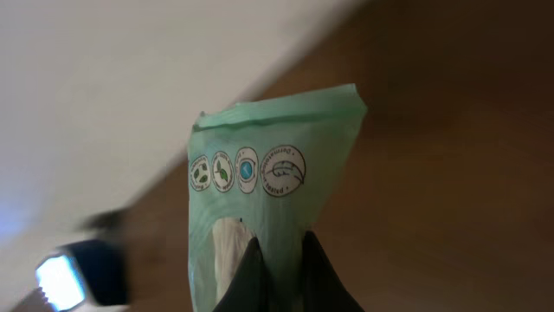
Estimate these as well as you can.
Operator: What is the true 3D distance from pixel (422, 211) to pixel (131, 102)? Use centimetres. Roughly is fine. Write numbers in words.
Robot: thirty centimetres
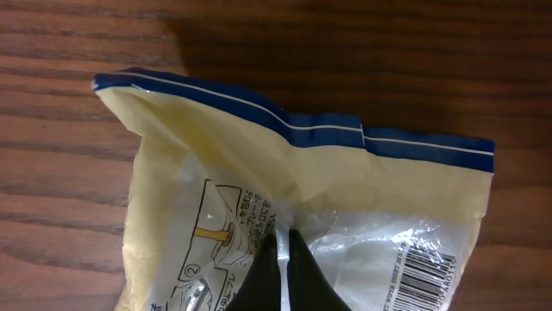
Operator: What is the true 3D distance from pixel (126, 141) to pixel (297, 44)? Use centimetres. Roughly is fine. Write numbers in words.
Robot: seven centimetres
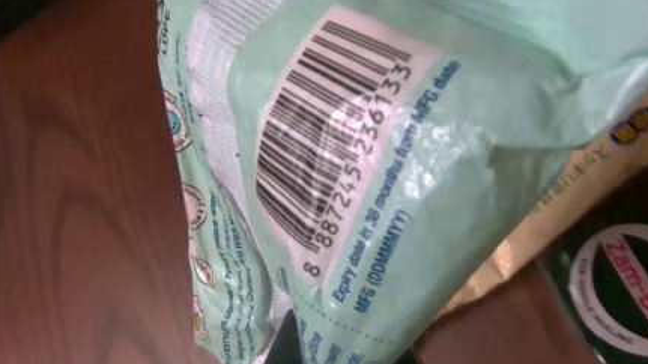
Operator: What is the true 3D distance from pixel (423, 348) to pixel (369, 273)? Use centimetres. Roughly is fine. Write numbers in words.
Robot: twenty-one centimetres
